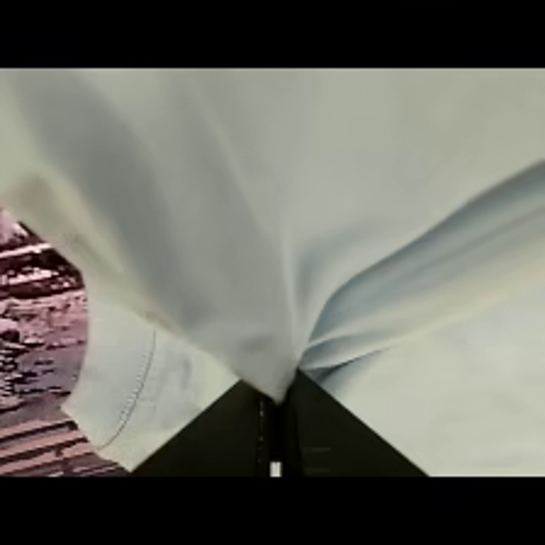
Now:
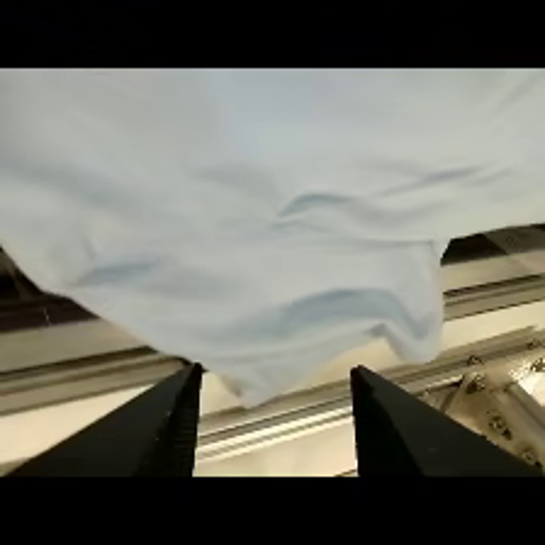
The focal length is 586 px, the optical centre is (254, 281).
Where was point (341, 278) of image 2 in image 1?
out of view
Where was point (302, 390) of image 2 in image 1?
out of view
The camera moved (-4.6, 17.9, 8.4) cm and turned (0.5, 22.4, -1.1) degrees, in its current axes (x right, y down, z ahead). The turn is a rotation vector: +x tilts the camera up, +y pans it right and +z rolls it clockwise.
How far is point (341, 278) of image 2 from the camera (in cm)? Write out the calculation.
Match in image 1: out of view, so can't triangulate
Depth by eye ≈ 31.9 cm
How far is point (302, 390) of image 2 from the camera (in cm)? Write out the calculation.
Match in image 1: out of view, so can't triangulate
Depth by eye ≈ 38.2 cm
